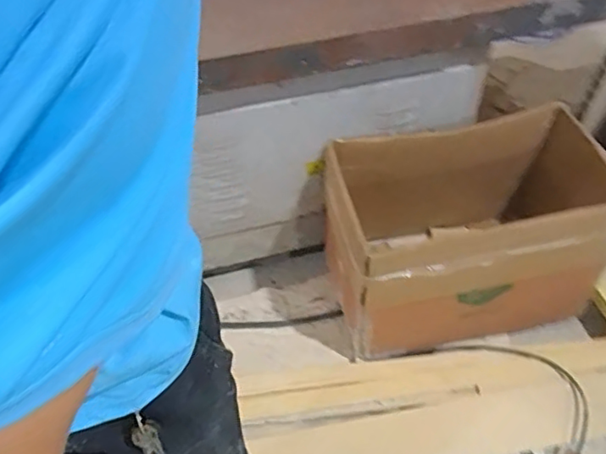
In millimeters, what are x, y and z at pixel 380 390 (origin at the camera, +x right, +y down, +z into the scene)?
(185, 387, 1358)

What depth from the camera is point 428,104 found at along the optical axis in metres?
1.303

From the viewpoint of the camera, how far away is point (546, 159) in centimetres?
147.0

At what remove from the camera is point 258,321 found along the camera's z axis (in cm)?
151.9

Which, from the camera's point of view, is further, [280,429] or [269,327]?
[269,327]

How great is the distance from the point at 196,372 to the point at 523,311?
3.279 feet

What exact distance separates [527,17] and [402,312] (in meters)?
0.658

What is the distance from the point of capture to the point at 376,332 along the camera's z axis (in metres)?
1.293

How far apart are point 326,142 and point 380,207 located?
24.5 centimetres

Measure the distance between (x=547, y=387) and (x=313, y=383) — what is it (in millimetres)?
545

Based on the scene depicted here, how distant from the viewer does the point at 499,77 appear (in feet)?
7.373

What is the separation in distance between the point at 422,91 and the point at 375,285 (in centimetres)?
45.0

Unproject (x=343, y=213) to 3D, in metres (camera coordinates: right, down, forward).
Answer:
(0.087, -0.028, 1.221)

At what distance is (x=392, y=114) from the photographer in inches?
51.19

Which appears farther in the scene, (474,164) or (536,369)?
(474,164)

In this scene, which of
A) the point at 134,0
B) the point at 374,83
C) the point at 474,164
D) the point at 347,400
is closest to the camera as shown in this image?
the point at 134,0

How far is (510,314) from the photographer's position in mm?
1359

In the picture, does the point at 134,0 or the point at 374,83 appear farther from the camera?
the point at 374,83

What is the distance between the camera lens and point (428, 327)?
132.5 cm

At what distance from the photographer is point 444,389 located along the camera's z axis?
1.346 m

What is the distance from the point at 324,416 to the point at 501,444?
39.7 cm

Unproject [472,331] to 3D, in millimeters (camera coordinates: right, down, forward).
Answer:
(409, 252, 1382)

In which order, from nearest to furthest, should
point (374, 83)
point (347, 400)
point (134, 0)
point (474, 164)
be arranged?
point (134, 0)
point (374, 83)
point (347, 400)
point (474, 164)
